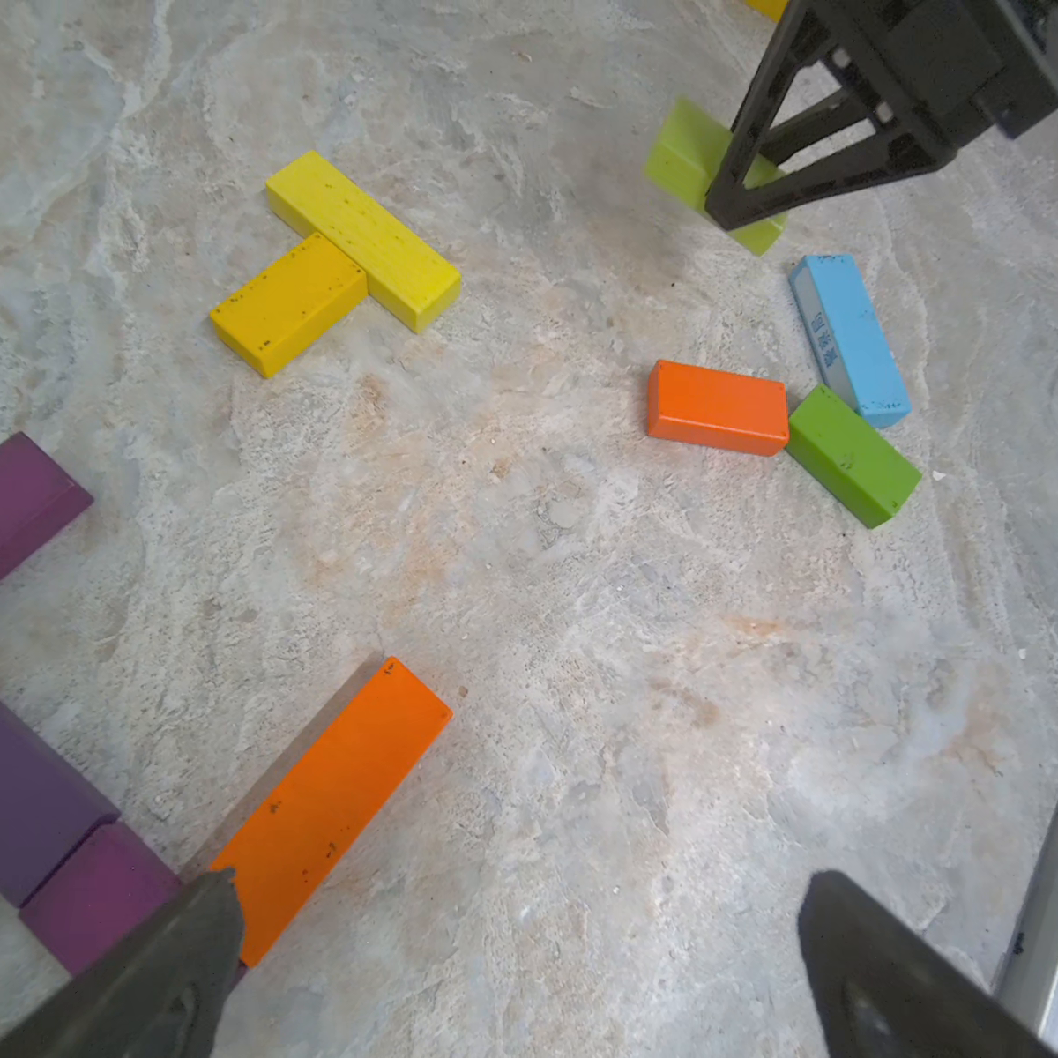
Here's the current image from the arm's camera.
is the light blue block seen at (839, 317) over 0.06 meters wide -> nope
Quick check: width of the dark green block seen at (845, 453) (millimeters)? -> 33 millimeters
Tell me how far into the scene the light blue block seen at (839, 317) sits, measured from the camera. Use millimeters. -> 281 millimeters
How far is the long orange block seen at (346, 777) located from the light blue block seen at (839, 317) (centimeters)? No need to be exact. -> 28 centimeters
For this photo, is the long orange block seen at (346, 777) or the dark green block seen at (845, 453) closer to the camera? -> the long orange block
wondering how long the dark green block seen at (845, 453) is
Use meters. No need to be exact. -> 0.06 meters
